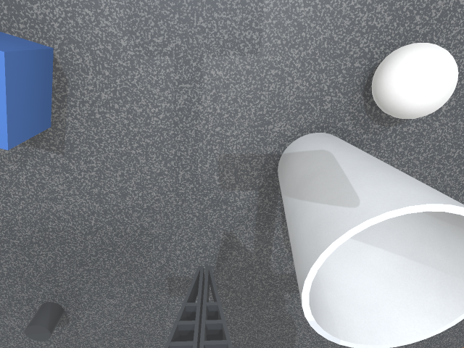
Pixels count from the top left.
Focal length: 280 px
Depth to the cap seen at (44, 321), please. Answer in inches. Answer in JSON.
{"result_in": 9.7}
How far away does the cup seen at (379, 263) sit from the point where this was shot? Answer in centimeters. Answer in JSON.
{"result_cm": 15.8}
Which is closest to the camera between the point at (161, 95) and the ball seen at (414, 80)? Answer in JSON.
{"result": "ball seen at (414, 80)"}
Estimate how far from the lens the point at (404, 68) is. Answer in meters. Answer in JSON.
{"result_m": 0.149}
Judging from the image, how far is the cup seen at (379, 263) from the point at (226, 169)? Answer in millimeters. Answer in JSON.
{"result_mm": 116}
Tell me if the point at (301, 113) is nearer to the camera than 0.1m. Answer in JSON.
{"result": false}
